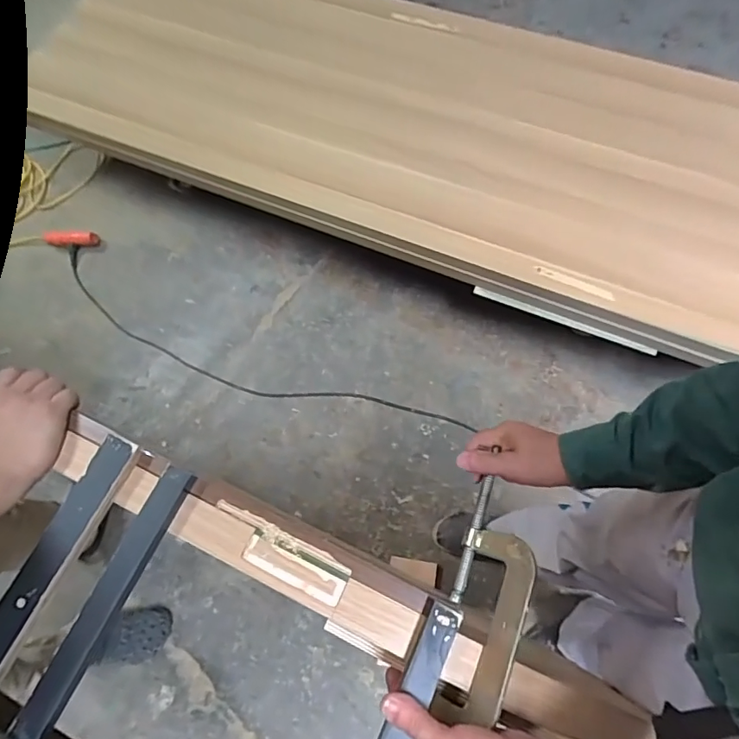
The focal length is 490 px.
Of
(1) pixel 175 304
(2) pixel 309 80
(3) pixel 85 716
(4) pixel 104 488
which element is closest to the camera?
(4) pixel 104 488

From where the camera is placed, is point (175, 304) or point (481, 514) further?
point (175, 304)

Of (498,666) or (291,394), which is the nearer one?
(498,666)

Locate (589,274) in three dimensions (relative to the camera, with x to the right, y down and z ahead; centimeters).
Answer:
(49.7, -21.4, 111.4)

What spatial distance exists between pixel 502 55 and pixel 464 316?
70.1 cm

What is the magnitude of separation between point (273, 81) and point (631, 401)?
4.173ft

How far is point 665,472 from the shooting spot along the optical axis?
453 millimetres

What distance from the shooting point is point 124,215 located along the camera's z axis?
150.9cm

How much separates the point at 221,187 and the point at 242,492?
782mm

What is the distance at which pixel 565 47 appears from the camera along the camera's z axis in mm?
1243

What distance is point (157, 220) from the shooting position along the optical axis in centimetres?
152.1

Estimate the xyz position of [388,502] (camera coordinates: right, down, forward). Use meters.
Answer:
(0.047, 0.339, 1.250)

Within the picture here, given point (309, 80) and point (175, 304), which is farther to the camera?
point (175, 304)

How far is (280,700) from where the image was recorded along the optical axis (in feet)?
3.592

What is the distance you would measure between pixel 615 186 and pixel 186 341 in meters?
1.197

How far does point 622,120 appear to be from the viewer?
1.200 metres

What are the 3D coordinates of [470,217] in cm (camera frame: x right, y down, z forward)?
(24.2, -36.1, 117.5)

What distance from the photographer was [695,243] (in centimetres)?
110.7

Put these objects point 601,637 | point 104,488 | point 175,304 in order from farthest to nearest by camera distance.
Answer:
point 175,304 > point 601,637 > point 104,488

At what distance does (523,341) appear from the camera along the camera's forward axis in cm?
139.1

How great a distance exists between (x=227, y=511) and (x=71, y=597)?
3.408 feet

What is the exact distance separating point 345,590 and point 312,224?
0.992m

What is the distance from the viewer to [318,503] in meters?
1.239
